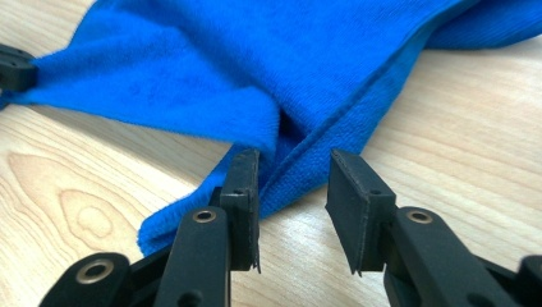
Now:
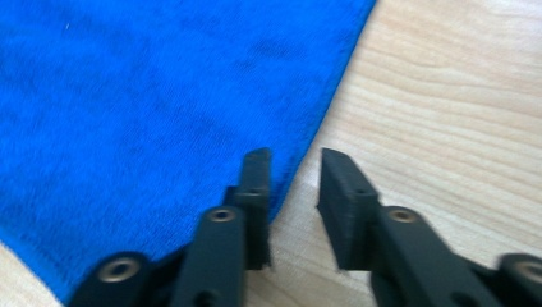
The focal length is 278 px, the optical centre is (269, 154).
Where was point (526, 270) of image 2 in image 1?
on the gripper
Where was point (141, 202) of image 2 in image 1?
out of view
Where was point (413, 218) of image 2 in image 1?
on the gripper
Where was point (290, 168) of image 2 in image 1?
moved
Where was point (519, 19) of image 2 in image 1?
out of view
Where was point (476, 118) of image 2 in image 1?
out of view
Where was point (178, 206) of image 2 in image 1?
out of view
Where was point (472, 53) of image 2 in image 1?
out of view
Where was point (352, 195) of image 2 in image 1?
on the gripper
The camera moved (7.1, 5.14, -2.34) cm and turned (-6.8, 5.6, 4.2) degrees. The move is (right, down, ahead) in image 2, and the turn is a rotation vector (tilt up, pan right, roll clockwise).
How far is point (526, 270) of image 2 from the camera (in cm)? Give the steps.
In image 1: it moves with the camera, so can't triangulate
Depth by eye ≈ 5.5 cm
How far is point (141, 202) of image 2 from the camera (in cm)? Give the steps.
In image 1: out of view, so can't triangulate
Depth by eye ≈ 11.9 cm
